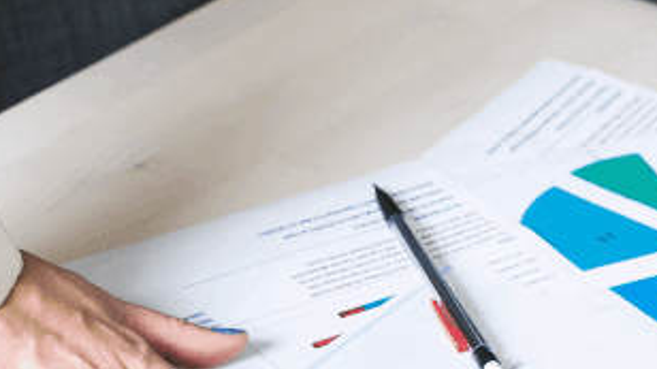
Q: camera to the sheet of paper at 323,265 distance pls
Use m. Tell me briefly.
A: About 0.900 m.
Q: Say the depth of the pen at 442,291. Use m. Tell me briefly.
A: I'd estimate 0.874 m.
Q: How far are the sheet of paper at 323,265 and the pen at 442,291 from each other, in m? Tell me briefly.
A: It comes to 0.057 m.
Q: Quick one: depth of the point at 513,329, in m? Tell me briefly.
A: The point at 513,329 sits about 0.864 m away.
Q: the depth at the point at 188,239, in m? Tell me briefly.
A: 0.921 m or so.
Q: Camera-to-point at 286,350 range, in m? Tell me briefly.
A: Approximately 0.856 m.
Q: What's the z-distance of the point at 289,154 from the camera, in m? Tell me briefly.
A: About 0.976 m from the camera.
